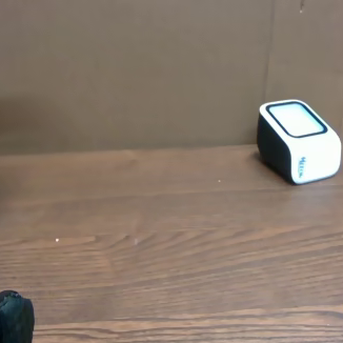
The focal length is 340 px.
What's the approach-axis offset to the scanner @ x=299, y=141 from the fingertips (cm)?
39.0
In this wrist-cam shot, is the scanner @ x=299, y=141 on the left or the right side of the fingers?
right
